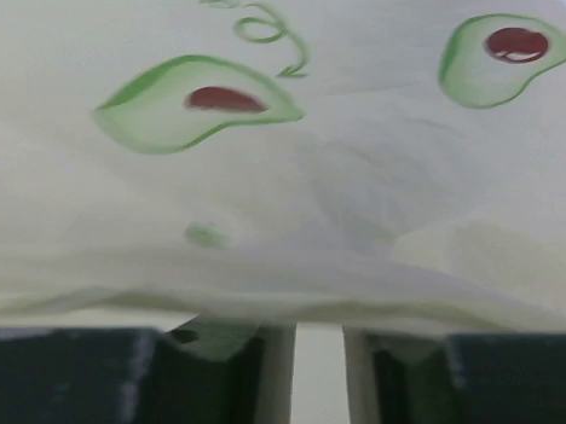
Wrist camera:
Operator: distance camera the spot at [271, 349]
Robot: 4.0 in
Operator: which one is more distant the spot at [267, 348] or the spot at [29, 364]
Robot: the spot at [267, 348]
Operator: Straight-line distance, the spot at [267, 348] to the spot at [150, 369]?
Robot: 2.2 in
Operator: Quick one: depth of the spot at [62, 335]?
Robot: 1.5 in
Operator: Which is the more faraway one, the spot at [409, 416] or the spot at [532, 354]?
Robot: the spot at [409, 416]
